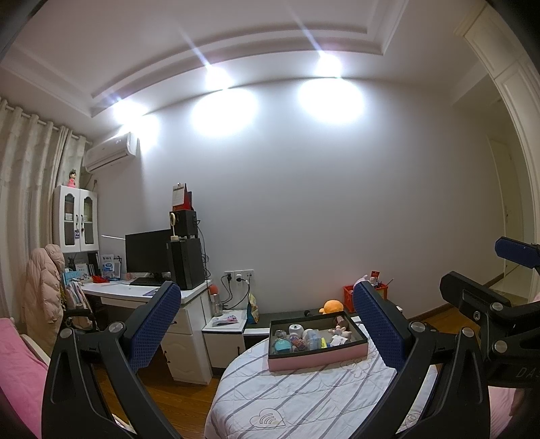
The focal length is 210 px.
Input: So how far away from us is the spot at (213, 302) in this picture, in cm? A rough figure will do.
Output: About 154cm.
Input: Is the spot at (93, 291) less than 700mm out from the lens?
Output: No.
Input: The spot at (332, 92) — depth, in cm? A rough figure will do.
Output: About 171cm.
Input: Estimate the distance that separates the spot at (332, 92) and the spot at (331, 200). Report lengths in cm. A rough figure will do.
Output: About 112cm.
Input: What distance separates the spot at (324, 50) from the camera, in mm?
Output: About 1320mm.
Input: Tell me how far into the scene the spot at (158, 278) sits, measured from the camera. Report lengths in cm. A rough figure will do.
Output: About 162cm.
